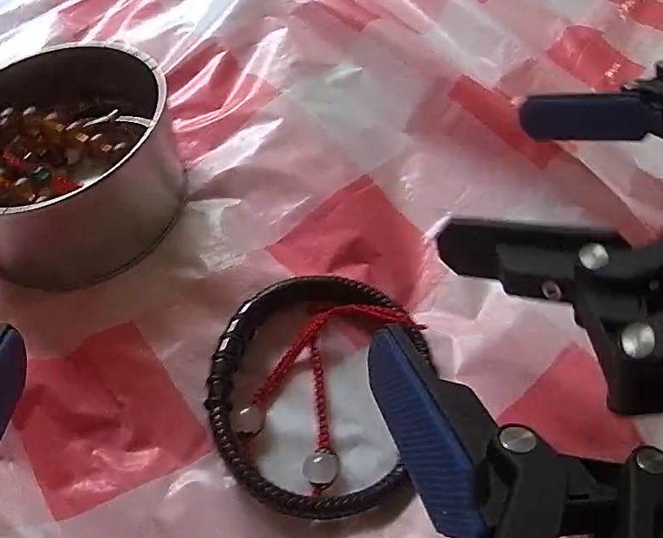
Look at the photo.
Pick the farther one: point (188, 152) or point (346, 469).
Point (188, 152)
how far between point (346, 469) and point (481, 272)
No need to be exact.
3 inches
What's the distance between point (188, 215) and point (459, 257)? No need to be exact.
4 inches
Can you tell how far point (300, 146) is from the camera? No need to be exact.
8 inches
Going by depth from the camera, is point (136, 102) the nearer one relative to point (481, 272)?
No
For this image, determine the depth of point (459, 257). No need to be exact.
6 inches
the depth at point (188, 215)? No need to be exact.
8 inches
